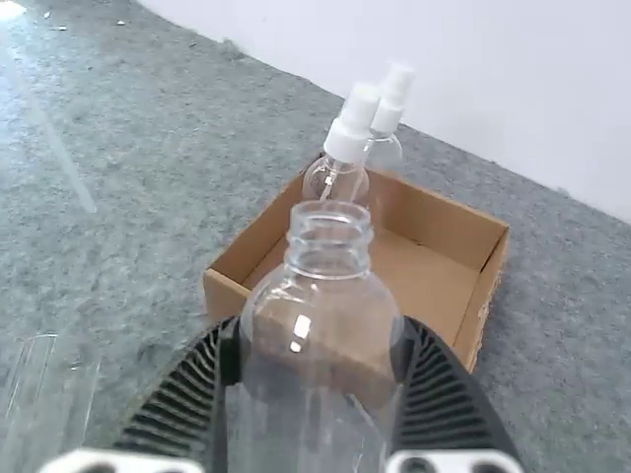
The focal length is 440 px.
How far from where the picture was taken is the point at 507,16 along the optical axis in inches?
14.82

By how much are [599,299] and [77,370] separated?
0.366 m

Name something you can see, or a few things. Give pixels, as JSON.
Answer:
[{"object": "open clear bottle", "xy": [326, 266]}]

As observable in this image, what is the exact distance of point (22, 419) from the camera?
24.2 centimetres

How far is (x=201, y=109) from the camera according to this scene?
0.459 meters

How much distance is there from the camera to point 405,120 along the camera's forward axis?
1.590 feet

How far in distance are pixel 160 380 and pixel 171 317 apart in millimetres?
210

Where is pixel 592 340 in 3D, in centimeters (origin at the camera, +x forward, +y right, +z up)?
(31.7, 19.0, -7.3)

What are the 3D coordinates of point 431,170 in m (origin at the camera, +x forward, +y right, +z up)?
(0.423, 0.101, 0.063)

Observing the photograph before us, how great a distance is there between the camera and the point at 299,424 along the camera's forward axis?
0.394 ft

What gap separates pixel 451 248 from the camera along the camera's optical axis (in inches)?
13.63

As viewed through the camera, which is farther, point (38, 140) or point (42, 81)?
point (42, 81)

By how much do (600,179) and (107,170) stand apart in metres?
0.442

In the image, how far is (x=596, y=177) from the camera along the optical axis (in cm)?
41.5

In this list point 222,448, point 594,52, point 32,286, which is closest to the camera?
point 222,448

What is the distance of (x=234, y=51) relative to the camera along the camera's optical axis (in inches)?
21.66

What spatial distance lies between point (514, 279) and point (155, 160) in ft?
1.047

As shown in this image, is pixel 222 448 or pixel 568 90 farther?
pixel 568 90
